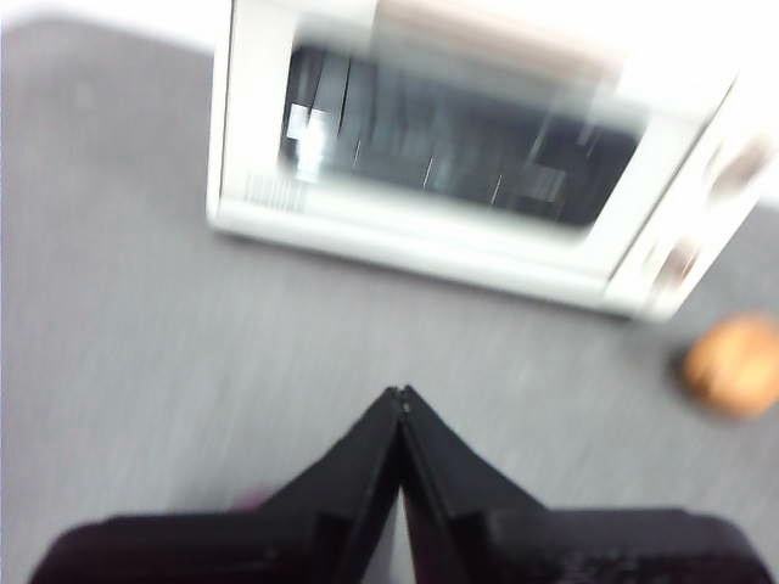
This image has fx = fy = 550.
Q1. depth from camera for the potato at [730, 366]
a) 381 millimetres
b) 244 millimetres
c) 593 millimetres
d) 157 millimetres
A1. a) 381 millimetres

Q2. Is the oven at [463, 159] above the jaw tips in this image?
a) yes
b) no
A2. a) yes

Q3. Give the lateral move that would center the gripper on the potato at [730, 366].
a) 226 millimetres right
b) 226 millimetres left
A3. a) 226 millimetres right

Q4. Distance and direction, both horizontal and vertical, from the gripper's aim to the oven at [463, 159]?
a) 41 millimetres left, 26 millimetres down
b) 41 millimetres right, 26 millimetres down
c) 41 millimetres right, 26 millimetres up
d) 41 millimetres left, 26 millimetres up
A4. c) 41 millimetres right, 26 millimetres up

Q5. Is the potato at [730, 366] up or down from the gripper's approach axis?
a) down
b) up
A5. a) down

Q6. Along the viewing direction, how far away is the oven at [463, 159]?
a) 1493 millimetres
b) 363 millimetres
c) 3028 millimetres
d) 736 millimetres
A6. b) 363 millimetres

